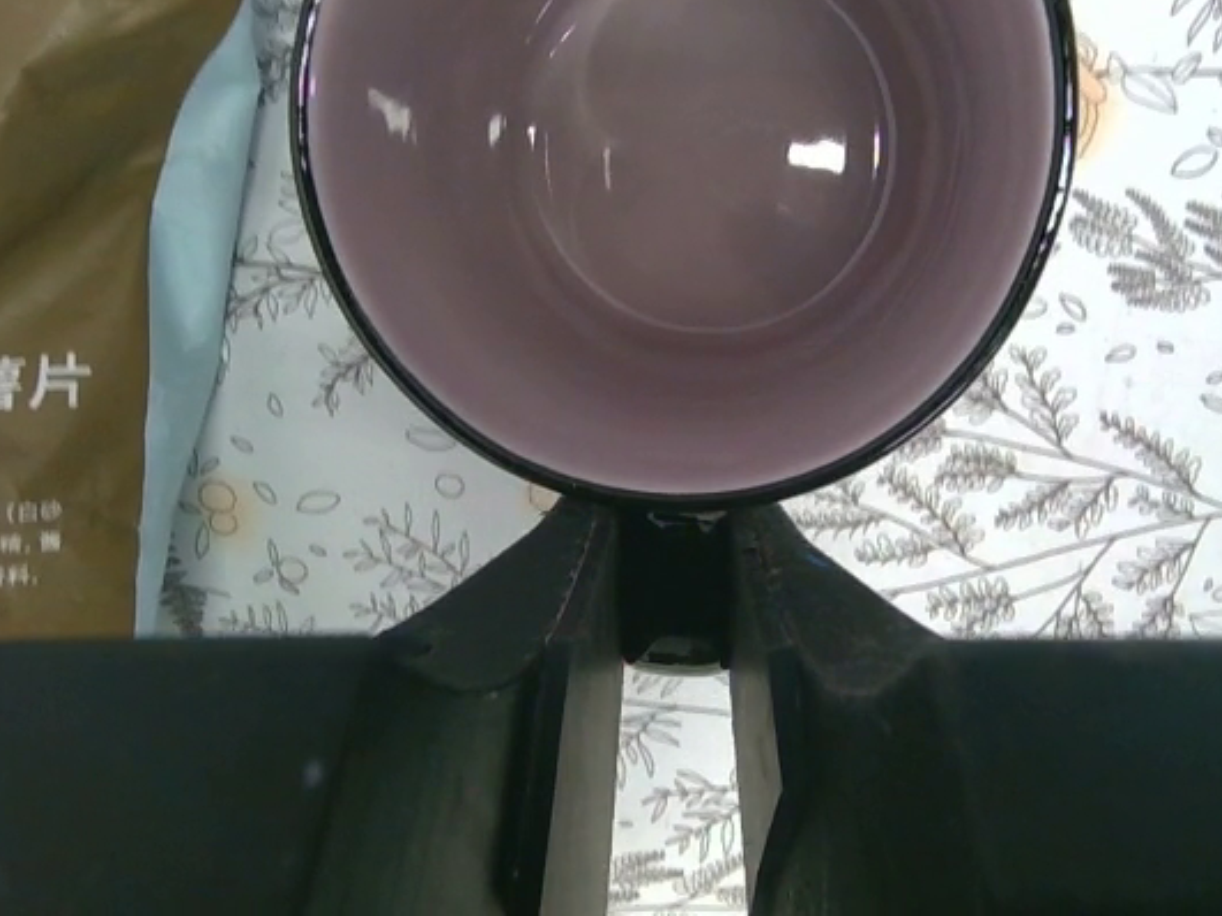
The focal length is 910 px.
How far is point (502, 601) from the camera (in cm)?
8.7
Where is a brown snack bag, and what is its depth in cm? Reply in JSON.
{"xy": [83, 157], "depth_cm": 16.4}
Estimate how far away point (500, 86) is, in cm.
13.0
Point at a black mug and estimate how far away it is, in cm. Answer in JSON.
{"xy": [684, 157], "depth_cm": 14.2}
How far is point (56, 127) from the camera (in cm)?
15.7
